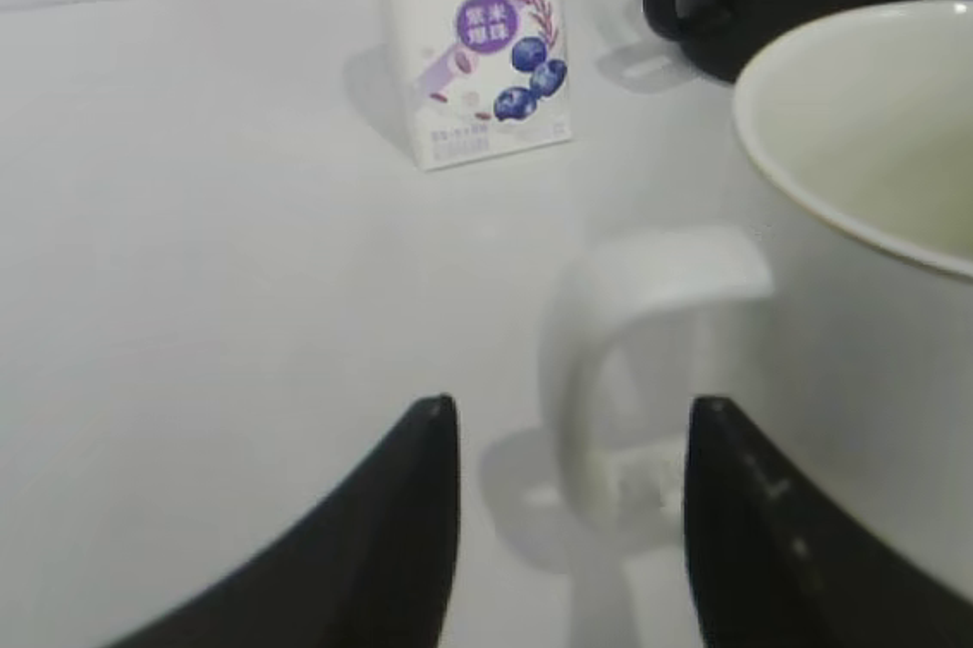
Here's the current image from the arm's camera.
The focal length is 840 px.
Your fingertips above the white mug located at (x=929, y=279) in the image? No.
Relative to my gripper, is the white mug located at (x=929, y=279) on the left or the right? Right.
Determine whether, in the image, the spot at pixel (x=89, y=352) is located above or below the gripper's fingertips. Above.
